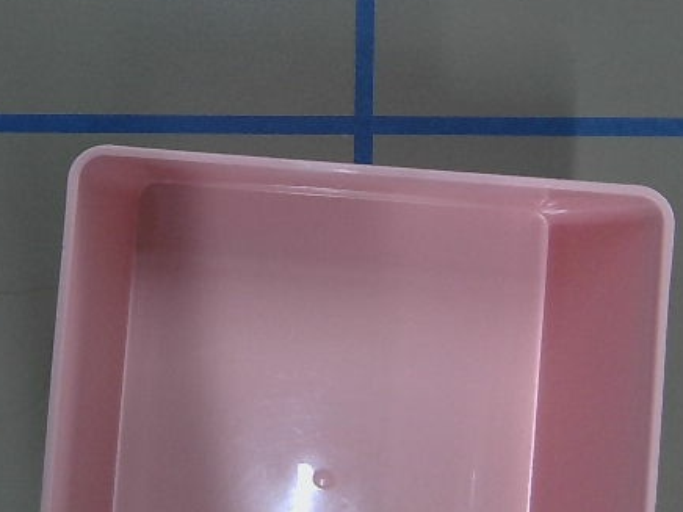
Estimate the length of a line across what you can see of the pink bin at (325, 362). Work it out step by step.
Physical size ≈ 24.6 cm
Edge pixels: (54, 354), (660, 400)
Size in pixels = √((660 − 54)² + (400 − 354)²) = 608 px
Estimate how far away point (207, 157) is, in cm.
29.6
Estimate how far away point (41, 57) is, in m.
0.403
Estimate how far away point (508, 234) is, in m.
0.393
